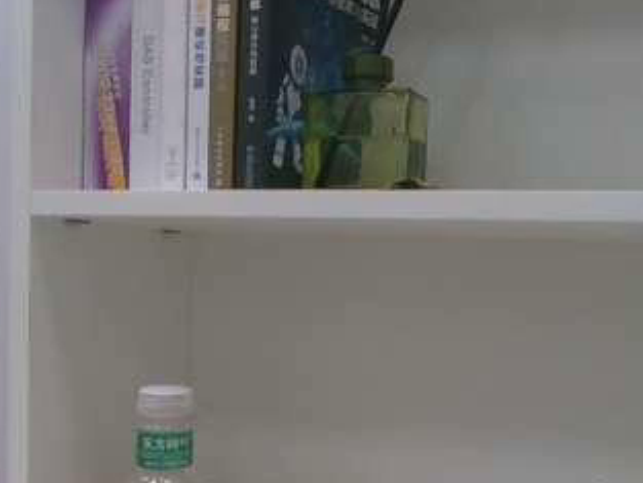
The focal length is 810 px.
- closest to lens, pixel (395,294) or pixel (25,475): pixel (25,475)
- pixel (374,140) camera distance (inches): 24.9
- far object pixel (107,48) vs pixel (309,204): pixel (107,48)
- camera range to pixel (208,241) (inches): 32.2
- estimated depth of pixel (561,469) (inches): 27.4
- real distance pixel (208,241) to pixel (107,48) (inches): 8.9
